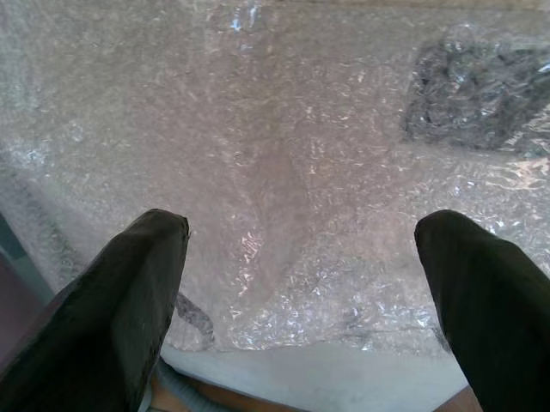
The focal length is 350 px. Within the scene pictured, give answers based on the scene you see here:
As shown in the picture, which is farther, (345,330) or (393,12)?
(345,330)

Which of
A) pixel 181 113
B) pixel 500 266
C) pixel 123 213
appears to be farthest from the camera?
pixel 123 213

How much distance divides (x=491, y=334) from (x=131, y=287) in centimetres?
7.0

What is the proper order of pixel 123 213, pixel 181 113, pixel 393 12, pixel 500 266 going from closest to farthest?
pixel 500 266, pixel 393 12, pixel 181 113, pixel 123 213

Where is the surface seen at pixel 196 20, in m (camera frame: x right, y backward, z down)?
(-0.030, -0.130, -0.067)

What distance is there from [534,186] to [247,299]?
15.8cm

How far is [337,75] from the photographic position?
0.132m

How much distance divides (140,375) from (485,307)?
0.071 metres

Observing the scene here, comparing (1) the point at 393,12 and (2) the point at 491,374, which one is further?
(1) the point at 393,12

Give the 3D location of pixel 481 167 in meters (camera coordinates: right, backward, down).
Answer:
(0.083, -0.141, -0.013)

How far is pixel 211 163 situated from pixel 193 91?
1.33 inches

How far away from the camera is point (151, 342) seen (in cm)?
7.5

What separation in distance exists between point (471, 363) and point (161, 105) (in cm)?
14.4

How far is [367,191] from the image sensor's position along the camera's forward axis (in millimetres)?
155

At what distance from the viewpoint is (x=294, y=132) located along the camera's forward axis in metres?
0.148

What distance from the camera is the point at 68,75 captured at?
16.2 centimetres

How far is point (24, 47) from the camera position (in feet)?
0.522

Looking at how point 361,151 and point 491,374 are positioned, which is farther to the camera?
point 361,151

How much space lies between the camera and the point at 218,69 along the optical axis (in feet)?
0.461

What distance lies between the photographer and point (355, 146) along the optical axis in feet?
0.475

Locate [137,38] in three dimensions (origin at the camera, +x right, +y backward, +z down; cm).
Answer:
(-5.8, -14.7, -6.8)

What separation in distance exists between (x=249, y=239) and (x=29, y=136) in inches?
5.32

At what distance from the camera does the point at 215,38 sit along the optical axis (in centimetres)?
13.2
